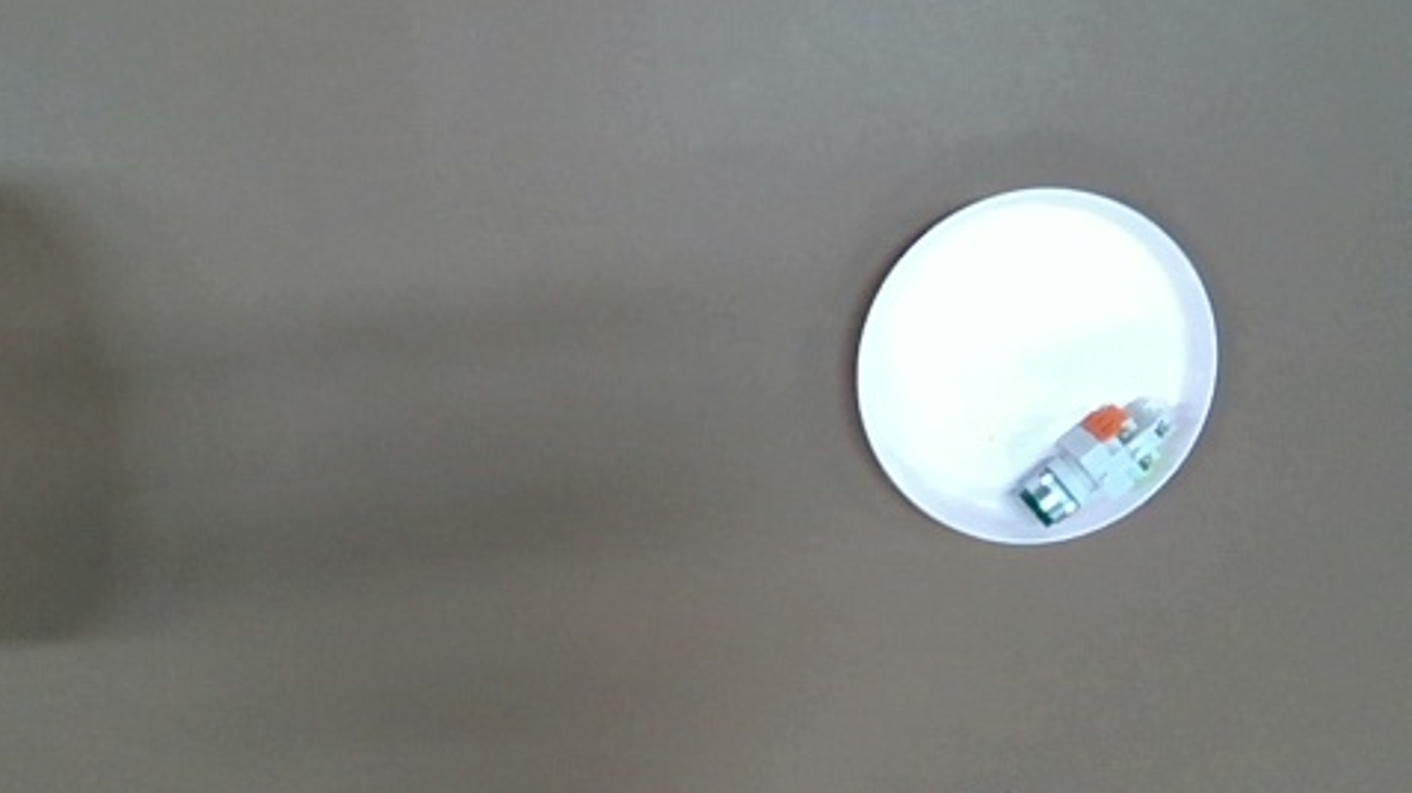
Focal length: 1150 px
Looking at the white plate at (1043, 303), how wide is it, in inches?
7.3 inches.
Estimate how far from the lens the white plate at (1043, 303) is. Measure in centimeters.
59.1 centimeters.
